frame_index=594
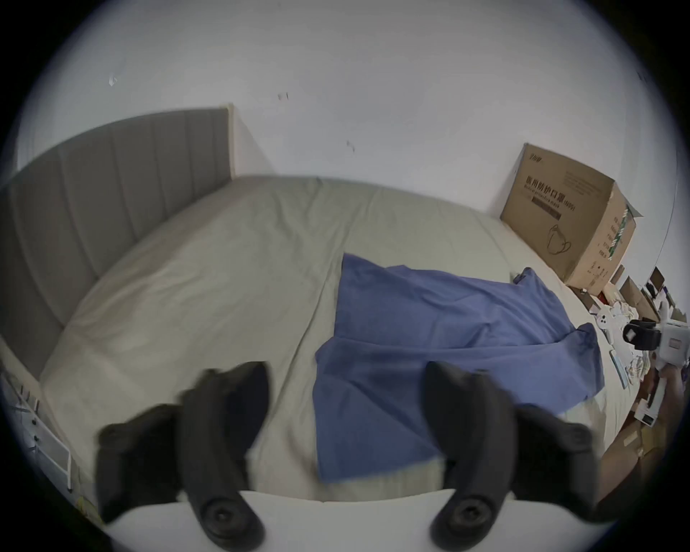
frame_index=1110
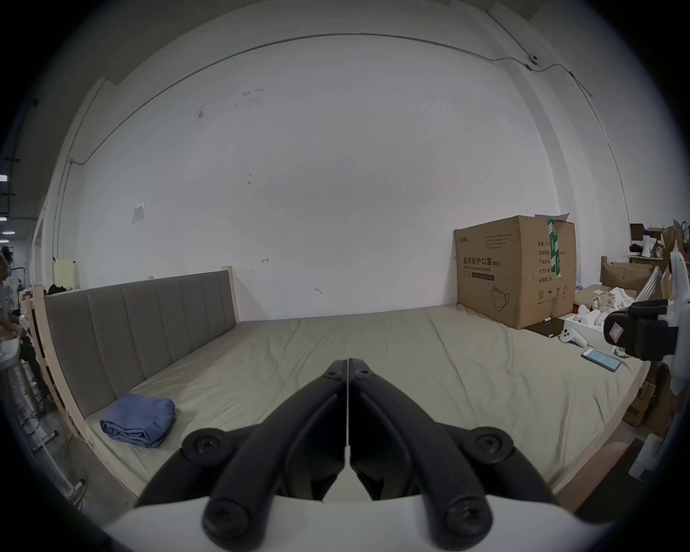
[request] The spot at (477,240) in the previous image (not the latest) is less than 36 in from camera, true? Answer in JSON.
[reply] {"value": true}
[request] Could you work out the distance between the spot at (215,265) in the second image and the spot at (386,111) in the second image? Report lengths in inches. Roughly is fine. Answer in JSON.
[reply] {"value_in": 65}
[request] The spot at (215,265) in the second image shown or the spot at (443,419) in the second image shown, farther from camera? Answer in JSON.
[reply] {"value": "spot at (215,265) in the second image shown"}
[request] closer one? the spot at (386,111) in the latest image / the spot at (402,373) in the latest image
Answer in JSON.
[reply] {"value": "spot at (402,373) in the latest image"}
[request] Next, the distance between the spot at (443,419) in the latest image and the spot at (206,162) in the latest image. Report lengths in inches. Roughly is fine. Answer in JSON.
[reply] {"value_in": 76}
